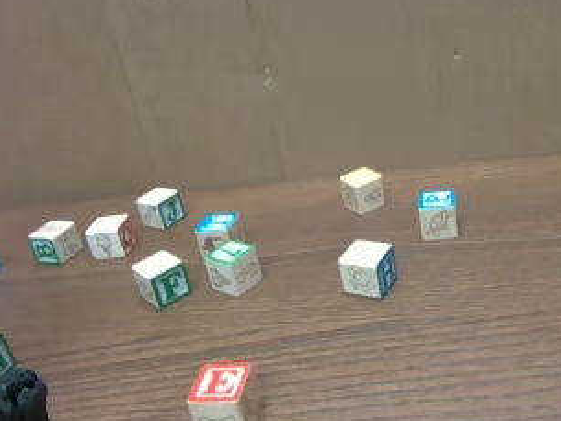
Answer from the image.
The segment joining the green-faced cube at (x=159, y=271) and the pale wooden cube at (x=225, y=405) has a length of 0.164 m.
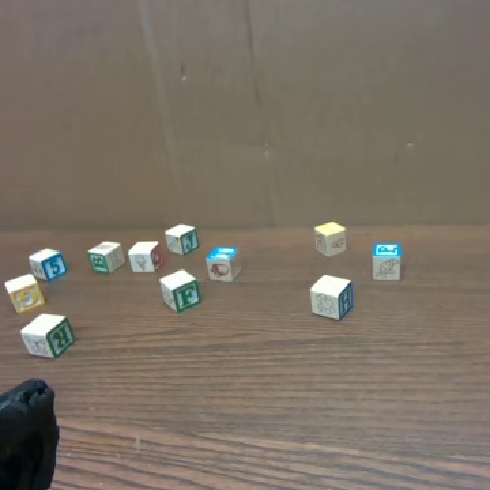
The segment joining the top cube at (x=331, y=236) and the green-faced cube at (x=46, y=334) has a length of 0.317 m.
